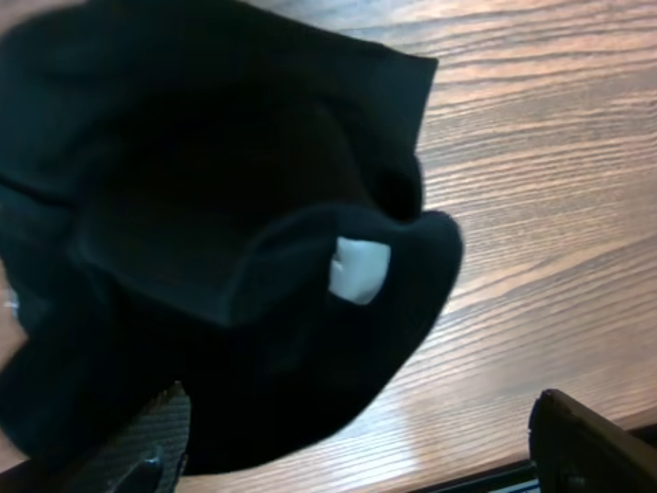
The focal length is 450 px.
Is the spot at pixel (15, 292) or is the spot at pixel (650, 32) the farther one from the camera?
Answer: The spot at pixel (15, 292) sits farther back.
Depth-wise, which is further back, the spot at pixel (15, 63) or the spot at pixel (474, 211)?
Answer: The farther one is the spot at pixel (474, 211).
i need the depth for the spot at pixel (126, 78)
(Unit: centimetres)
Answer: About 21.0 centimetres.
